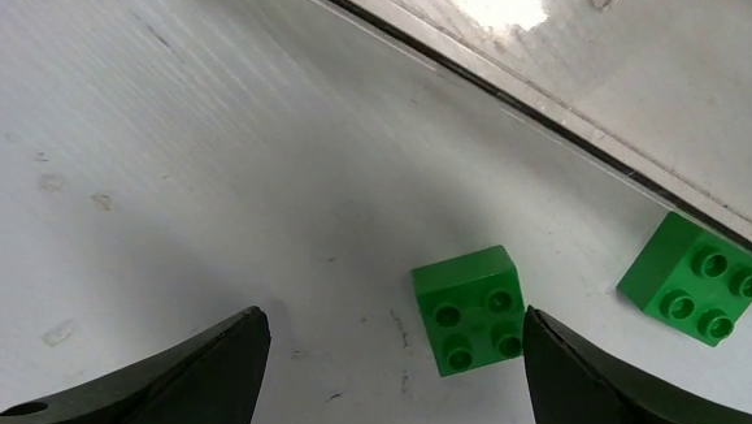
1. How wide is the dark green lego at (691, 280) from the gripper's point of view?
Roughly 4 cm.
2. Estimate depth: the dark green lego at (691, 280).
Roughly 16 cm.
